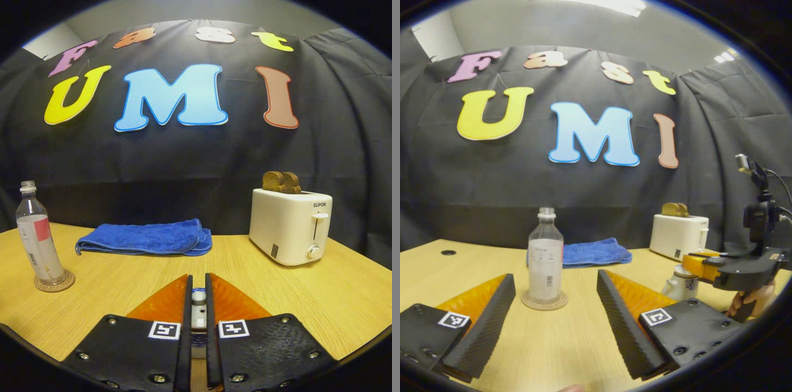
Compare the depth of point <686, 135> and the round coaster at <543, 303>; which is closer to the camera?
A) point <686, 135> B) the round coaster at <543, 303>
B
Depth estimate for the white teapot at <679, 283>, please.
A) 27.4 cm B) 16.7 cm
A
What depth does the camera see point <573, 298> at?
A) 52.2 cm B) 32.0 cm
B
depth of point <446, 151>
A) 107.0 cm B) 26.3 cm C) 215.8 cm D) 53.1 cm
D
